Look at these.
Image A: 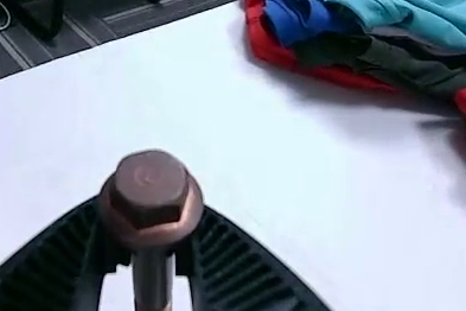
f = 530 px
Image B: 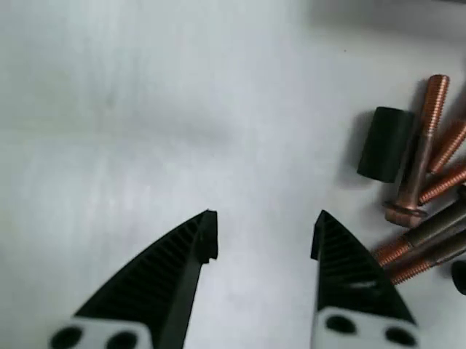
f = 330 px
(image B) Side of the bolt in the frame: right.
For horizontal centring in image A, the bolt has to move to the right.
